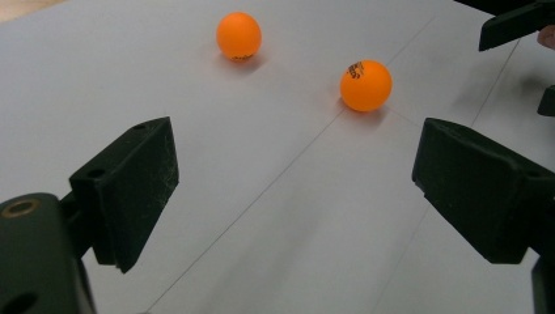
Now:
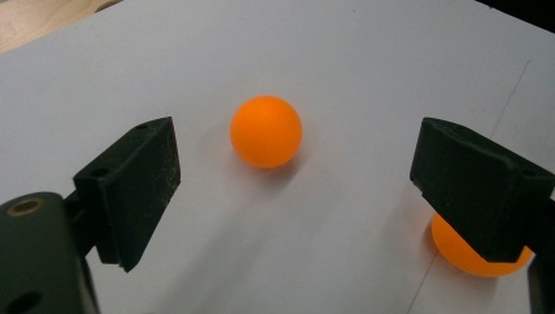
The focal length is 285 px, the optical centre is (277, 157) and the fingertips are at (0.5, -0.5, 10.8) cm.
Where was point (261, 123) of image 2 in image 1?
[234, 25]
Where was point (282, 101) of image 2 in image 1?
[246, 14]
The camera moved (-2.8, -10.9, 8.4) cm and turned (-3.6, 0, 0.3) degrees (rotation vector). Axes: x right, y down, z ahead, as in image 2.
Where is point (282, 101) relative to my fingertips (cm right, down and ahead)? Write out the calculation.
Same point in image 1: (246, 14)
Lens distortion: small
Corrected for the turn = (246, 14) rotated by (3.6, 0, -0.3) degrees = (244, -9)
Shift in y = -9 − 101 = -110 px
Pixels from centre = -9 − 157 = -166 px
Depth = (focal length × move down − pixels from centre × move ahead) / shift = (285 × (-10.9) − (-166) × 8.4) / (-110) = (-3106.5 − (-1394.4)) / (-110) = -1712.1 / (-110) = 15.6 cm
Right of the camera = (x − centre x) × depth / focal length = (282 − 277) × 15.6 / 285 = 0.3 cm
Down from the camera = (y − centre y) × depth / focal length = (101 − 157) × 15.6 / 285 = -3.1 cm
Offset = (right, down, depth) − fingertips = (0.3, -3.1, 15.6) − (0.5, -0.5, 10.8) = (-0.2, -2.6, 4.8) cm
Between the fingers? no
